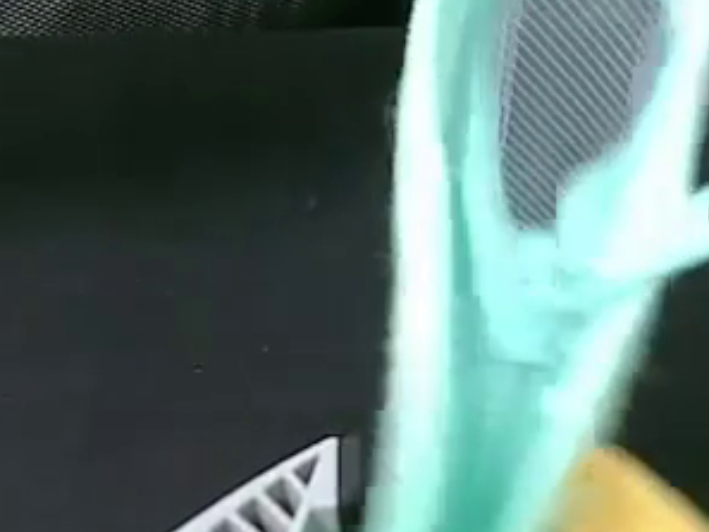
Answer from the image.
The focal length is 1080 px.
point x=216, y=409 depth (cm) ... 35
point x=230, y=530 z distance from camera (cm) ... 11
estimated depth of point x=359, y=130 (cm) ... 45
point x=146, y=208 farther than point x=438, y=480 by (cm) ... 31
